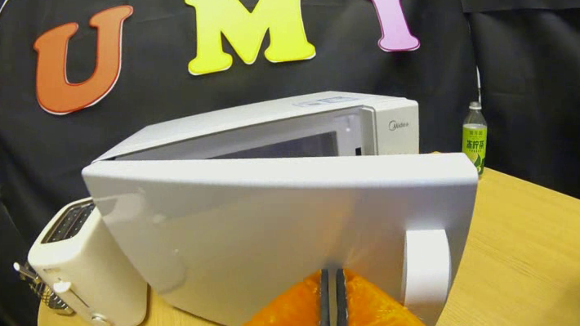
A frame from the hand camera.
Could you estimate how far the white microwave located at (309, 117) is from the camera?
0.286 meters
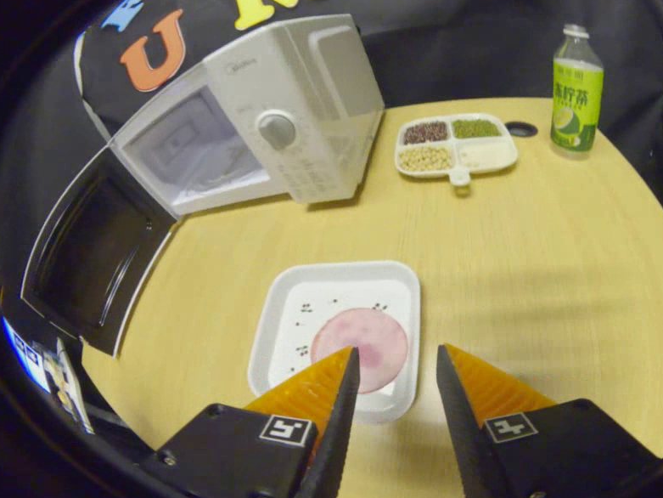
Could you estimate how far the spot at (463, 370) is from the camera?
0.103 meters
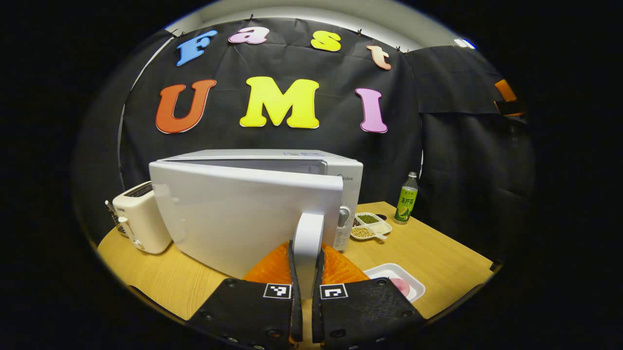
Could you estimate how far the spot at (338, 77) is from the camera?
0.638 meters
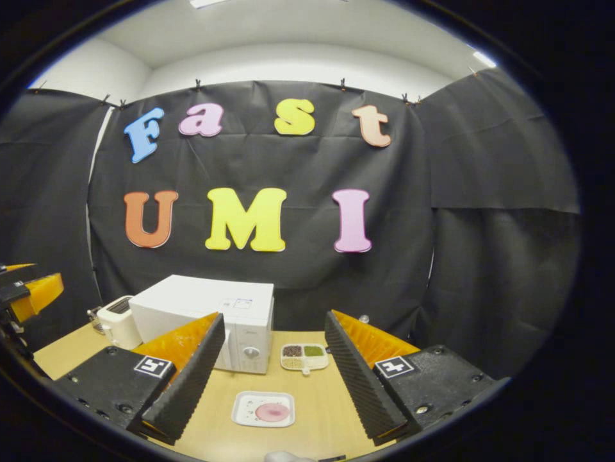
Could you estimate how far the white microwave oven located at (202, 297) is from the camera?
0.515 meters
